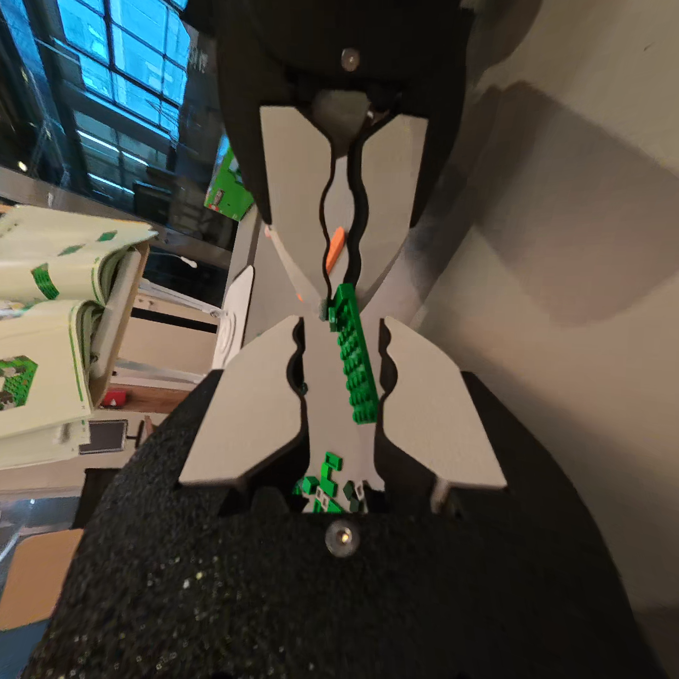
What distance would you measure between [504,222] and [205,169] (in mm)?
4453

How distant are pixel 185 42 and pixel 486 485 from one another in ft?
17.954

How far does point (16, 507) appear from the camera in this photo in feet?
9.150

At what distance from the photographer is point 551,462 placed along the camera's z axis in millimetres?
66

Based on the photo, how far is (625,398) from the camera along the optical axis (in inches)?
3.31

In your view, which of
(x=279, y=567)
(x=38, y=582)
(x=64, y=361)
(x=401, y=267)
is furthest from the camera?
(x=38, y=582)

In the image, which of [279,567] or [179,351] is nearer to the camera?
[279,567]

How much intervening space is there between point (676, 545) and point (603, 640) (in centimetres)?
5.5

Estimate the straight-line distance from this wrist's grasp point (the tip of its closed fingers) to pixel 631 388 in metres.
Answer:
0.107

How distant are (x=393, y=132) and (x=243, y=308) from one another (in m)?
0.381

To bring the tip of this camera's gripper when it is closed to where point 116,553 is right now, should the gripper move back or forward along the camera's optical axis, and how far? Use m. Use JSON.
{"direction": "back", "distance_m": 0.093}

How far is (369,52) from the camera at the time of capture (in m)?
0.098

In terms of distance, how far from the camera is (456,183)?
15.4 centimetres

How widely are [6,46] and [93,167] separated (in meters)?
1.267

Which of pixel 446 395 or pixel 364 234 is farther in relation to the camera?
pixel 364 234

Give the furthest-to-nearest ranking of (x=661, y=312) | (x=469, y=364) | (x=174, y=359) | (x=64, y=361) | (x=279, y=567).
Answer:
(x=174, y=359) > (x=64, y=361) > (x=469, y=364) > (x=661, y=312) > (x=279, y=567)

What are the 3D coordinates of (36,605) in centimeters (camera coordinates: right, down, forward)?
(-131.4, 115.5, 123.6)

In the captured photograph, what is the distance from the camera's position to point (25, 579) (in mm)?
1224

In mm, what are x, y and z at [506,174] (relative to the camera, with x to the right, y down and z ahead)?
(77, -76, 131)

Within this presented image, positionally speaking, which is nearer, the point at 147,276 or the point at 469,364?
the point at 469,364

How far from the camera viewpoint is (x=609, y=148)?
3.95 inches

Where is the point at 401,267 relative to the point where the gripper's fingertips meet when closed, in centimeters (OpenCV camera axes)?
(3.8, -3.5, 3.2)

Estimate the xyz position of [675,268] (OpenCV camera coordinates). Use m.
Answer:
(0.096, -0.020, 0.081)

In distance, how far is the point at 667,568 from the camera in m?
0.072

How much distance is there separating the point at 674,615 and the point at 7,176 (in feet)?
14.097

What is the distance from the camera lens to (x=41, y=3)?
10.400ft

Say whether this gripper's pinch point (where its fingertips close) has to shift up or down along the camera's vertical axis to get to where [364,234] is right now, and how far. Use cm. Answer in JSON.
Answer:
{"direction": "up", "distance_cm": 3.8}
